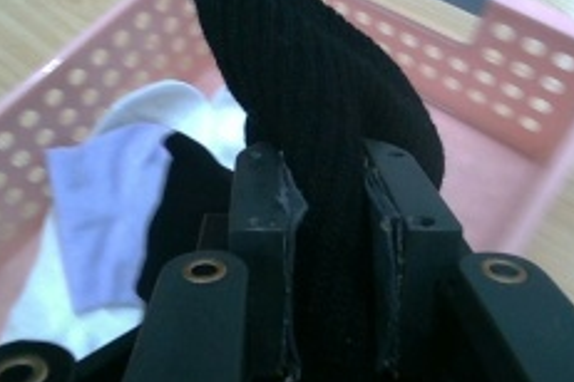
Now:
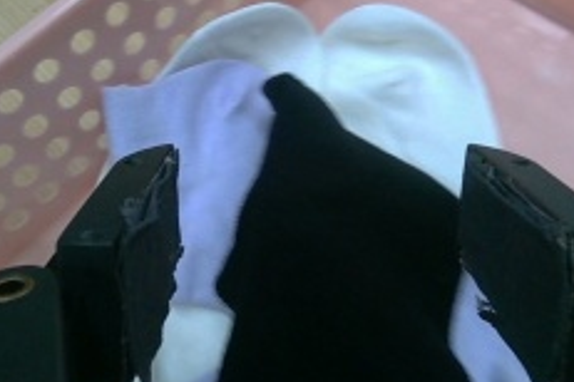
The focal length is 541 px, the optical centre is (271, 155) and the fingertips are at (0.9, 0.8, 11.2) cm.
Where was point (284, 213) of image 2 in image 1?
[179, 229]
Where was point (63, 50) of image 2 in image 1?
[15, 124]
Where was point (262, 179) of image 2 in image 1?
[163, 208]
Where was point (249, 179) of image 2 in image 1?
[155, 208]
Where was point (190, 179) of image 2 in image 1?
[114, 212]
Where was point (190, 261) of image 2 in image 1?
[116, 273]
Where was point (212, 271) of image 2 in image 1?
[132, 278]
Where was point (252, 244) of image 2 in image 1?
[158, 253]
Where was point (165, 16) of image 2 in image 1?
[89, 95]
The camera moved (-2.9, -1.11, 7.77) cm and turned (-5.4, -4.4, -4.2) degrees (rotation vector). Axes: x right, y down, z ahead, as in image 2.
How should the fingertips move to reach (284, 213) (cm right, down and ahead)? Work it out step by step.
Match in image 1: (179, 229)
Lens distortion: small
Without the rotation = (179, 229) rotated by (5.4, 4.4, 4.2) degrees = (219, 172)
Disparity in x = 219 − 284 = -65 px
Pixels from centre = 219 − 271 = -52 px
Depth = (focal length × move right − pixels from centre × move ahead) / disparity = (541 × (-2.9) − (-52) × 7.77) / (-65) = (-1568.9 − (-404.04)) / (-65) = -1164.86 / (-65) = 17.9 cm
Right of the camera = (x − centre x) × depth / focal length = (284 − 271) × 17.9 / 541 = 0.4 cm
Down from the camera = (y − centre y) × depth / focal length = (213 − 155) × 17.9 / 541 = 1.9 cm
From the fingertips = (right, down, depth) − fingertips = (0.4, 1.9, 17.9) − (0.9, 0.8, 11.2) = (-0.5, 1.1, 6.7) cm
Between the fingers? no
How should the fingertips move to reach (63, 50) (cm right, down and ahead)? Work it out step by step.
Match in image 1: (15, 124)
Lens distortion: small
Without the rotation = (15, 124) rotated by (5.4, 4.4, 4.2) degrees = (66, 57)
Disparity in y = 57 − 50 = 7 px, too small to triangulate
Estimated depth ≈ 17.3 cm
Right of the camera = (x − centre x) × depth / focal length = (63 − 271) × 17.3 / 541 = -6.7 cm
Down from the camera = (y − centre y) × depth / focal length = (50 − 155) × 17.3 / 541 = -3.4 cm
From the fingertips = (right, down, depth) − fingertips = (-6.7, -3.4, 17.3) − (0.9, 0.8, 11.2) = (-7.6, -4.2, 6.1) cm
Between the fingers? no
